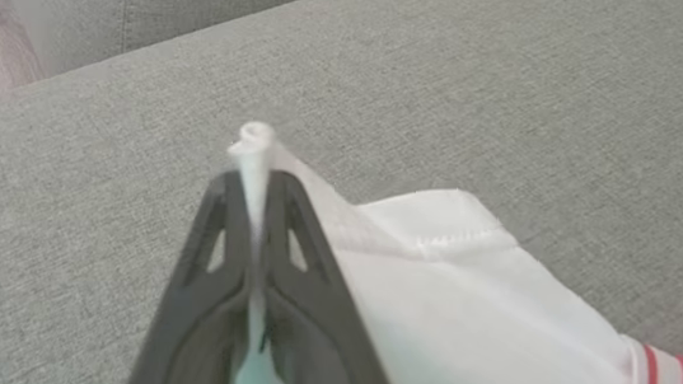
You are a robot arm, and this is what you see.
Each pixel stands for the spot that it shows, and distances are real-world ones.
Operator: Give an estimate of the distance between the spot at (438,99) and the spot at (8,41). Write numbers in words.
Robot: seventy centimetres
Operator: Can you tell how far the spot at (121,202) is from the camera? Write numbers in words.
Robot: twenty-one centimetres
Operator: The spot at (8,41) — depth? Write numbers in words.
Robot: seventy-five centimetres
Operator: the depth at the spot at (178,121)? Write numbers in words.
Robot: twenty-four centimetres
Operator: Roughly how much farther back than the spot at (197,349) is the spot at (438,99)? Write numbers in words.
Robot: nineteen centimetres
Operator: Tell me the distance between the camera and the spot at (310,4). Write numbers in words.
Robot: thirty-two centimetres
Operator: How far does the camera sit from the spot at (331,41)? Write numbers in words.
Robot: twenty-nine centimetres
